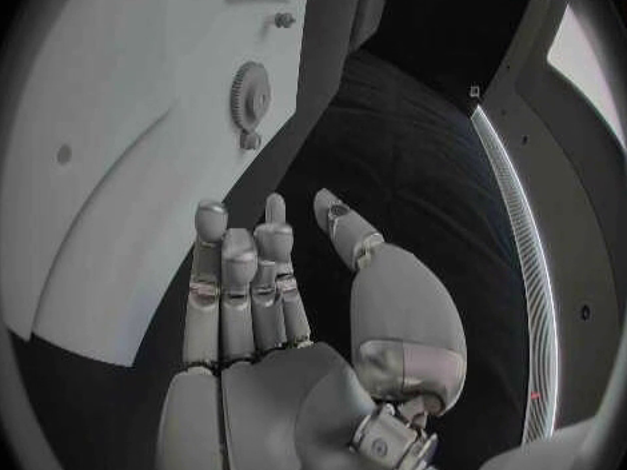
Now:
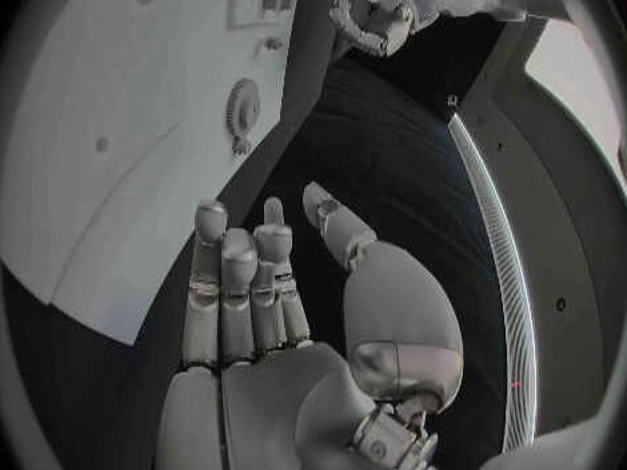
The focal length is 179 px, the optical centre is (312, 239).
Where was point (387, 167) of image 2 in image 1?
[409, 162]
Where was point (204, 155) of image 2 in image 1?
[204, 152]
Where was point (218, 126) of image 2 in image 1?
[220, 116]
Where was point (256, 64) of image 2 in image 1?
[264, 45]
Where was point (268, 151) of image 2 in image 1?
[284, 146]
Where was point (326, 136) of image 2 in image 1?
[345, 130]
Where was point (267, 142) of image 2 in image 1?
[282, 135]
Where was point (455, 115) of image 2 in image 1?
[478, 107]
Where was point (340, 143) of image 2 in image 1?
[361, 137]
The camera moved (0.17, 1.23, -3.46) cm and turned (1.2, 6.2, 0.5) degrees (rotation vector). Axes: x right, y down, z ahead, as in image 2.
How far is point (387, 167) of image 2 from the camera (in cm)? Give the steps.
Same point in image 1: (409, 162)
Lens distortion: too large to triangulate
Estimated depth ≈ 115.7 cm
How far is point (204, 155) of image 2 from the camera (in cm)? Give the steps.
Same point in image 1: (204, 152)
Lens distortion: too large to triangulate
Estimated depth ≈ 16.5 cm
